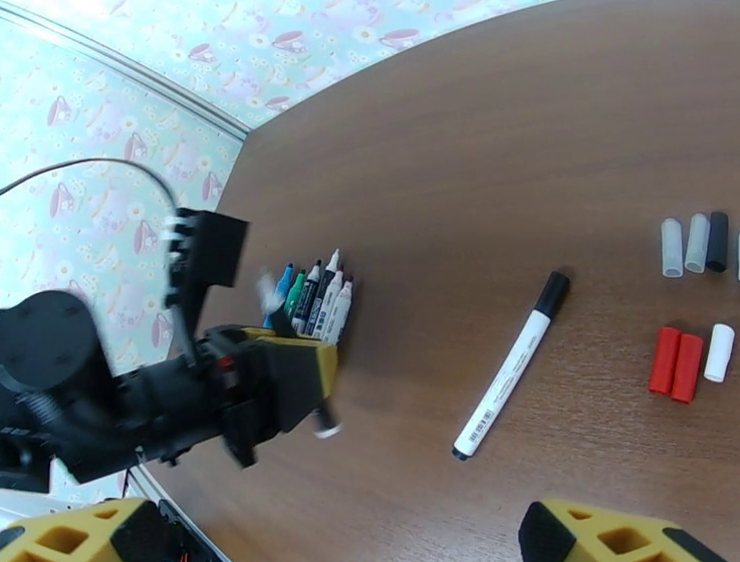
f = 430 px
1. how far away is the spot at (510, 254) from the camera in this shot
Answer in m.
0.315 m
2. Taking the spot at (582, 520) as the closer one, how much farther is the spot at (296, 507)? Answer in m.
0.288 m
3. Is the spot at (589, 338) more in the foreground than the spot at (353, 426)?
yes
